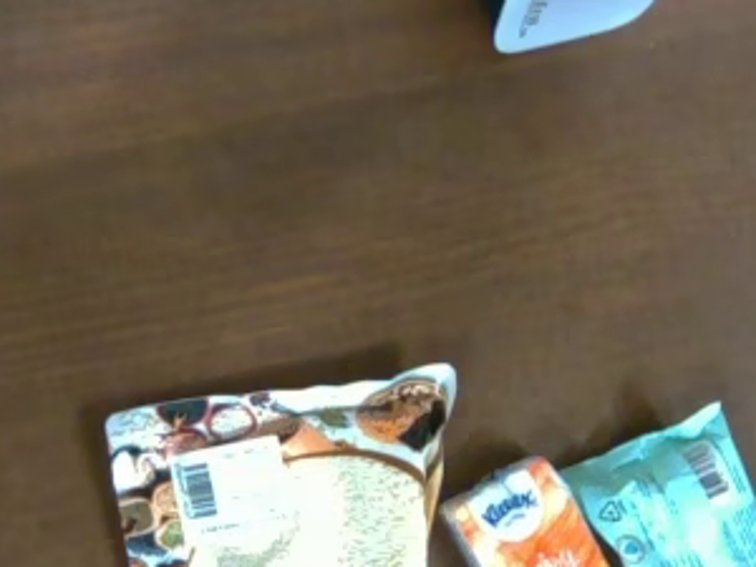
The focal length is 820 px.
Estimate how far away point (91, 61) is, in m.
0.397
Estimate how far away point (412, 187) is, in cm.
40.2
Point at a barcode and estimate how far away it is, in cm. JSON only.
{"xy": [699, 454], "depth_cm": 36.2}
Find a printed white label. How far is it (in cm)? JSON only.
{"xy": [230, 477], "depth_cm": 35.7}
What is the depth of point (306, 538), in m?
0.349
